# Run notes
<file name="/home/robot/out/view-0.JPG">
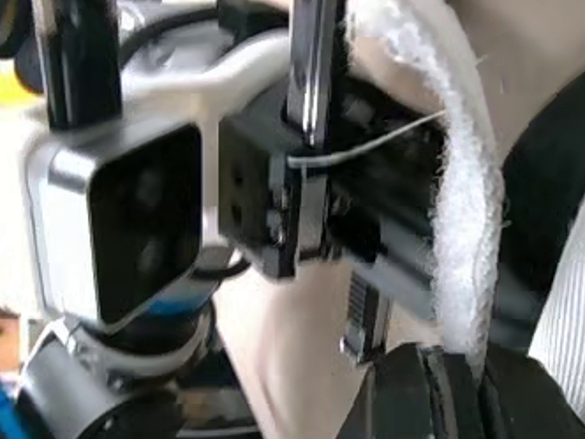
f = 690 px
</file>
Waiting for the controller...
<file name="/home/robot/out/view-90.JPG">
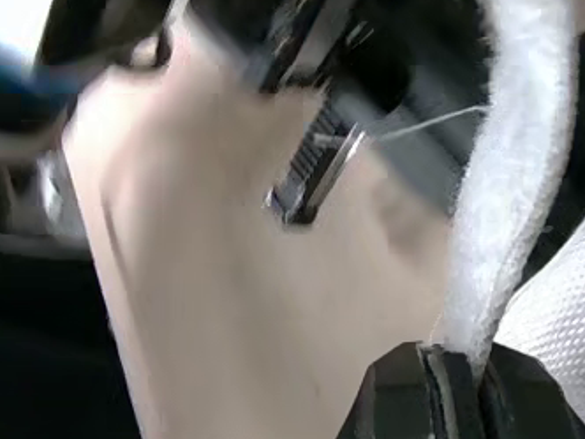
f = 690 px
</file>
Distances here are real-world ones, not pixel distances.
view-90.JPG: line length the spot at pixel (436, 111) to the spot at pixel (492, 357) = 0.062 metres
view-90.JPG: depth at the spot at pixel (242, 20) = 0.144 metres
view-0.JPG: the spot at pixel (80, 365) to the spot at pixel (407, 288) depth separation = 0.153 metres
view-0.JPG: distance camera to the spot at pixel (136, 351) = 0.297 metres
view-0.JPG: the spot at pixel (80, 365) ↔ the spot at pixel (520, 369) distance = 0.269 metres
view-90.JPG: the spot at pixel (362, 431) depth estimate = 0.067 metres
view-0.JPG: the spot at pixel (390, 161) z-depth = 0.176 metres
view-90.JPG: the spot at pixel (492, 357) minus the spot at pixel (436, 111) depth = -0.050 metres
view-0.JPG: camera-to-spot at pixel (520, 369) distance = 0.073 metres
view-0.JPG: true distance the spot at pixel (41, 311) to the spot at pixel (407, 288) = 0.083 metres
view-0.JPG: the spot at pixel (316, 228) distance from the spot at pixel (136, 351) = 0.150 metres
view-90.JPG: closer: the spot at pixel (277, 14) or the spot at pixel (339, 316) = the spot at pixel (277, 14)
